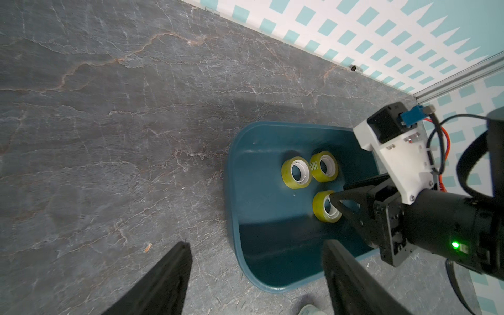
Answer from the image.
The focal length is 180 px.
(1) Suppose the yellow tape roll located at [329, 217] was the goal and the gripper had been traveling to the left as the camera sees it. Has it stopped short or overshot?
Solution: overshot
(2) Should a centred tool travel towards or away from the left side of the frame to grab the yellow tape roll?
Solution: away from
